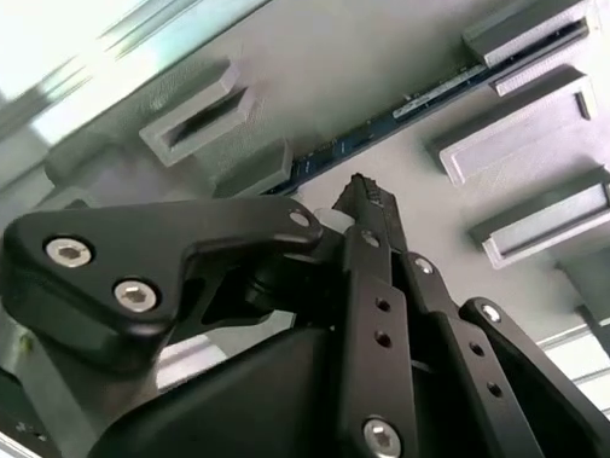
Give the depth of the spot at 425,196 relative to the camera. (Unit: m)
0.202 m.
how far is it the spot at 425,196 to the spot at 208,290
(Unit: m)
0.126 m.
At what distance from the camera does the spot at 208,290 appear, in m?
0.103 m.
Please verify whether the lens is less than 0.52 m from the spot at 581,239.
Yes.
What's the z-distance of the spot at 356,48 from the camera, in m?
0.172 m.
